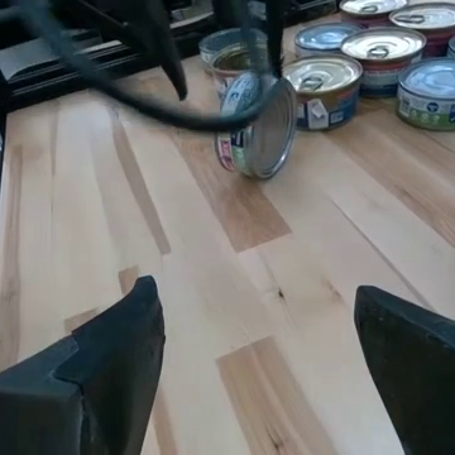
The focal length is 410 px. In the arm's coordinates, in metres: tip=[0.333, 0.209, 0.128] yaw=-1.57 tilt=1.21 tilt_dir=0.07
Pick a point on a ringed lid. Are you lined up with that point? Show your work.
Ringed lid: pixel (384, 43)
Going straight down, the gripper lands: below the image
Error right in the image ≈ 0.142 m
Error up in the image ≈ 0.379 m
Image right, in the arm's axes = (cos(yaw), sin(yaw)) = (cos(-1.57), sin(-1.57)) = (0.001, -1.000)
Image up, in the arm's axes = (-sin(yaw), cos(yaw)) = (1.000, 0.001)
Move = error right × image right + error up × image up = 0.142 × (0.001, -1.000) + 0.379 × (1.000, 0.001) = (0.379, -0.142) m
Goal = tip + move = (0.333, 0.209) + (0.379, -0.142) = (0.712, 0.067) m
Length of the move = √(0.379² + (-0.142)²) = 0.405 m
Lined up (within 0.02 m)? 0.405 ≥ 0.02, so no
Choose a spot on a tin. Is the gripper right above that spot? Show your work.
Tin: pixel (449, 86)
Going straight down, the gripper lands: below the image
Error right in the image ≈ 0.174 m
Error up in the image ≈ 0.290 m
Image right, in the arm's axes = (cos(yaw), sin(yaw)) = (cos(-1.57), sin(-1.57)) = (0.001, -1.000)
Image up, in the arm's axes = (-sin(yaw), cos(yaw)) = (1.000, 0.001)
Move = error right × image right + error up × image up = 0.174 × (0.001, -1.000) + 0.290 × (1.000, 0.001) = (0.290, -0.174) m
Goal = tip + move = (0.333, 0.209) + (0.290, -0.174) = (0.623, 0.035) m
Length of the move = √(0.290² + (-0.174)²) = 0.338 m
Lined up (within 0.02 m)? 0.338 ≥ 0.02, so no
